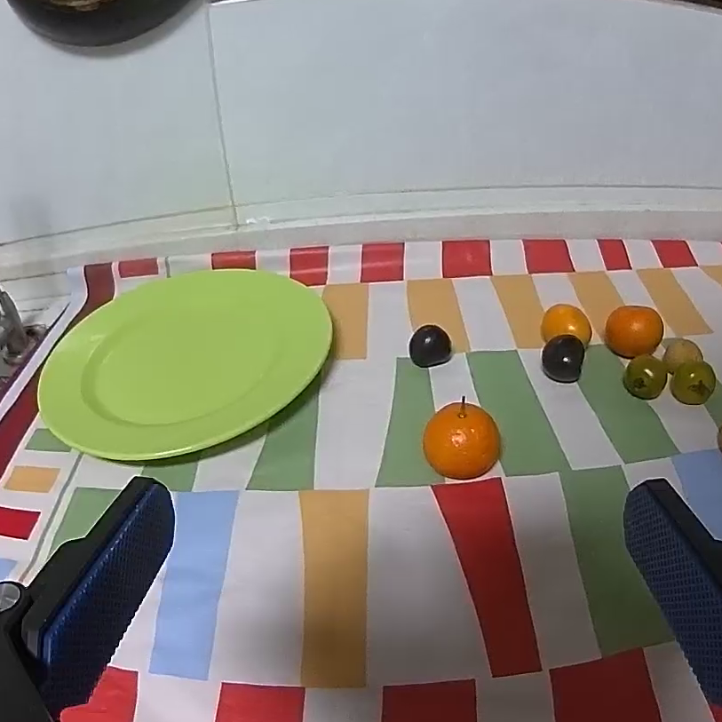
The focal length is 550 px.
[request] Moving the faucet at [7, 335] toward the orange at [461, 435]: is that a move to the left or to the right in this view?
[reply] right
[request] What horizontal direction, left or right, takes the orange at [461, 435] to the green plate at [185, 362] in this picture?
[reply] left
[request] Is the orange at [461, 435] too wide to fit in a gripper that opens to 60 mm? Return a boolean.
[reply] false
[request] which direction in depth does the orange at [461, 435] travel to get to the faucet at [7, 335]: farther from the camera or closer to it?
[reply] farther
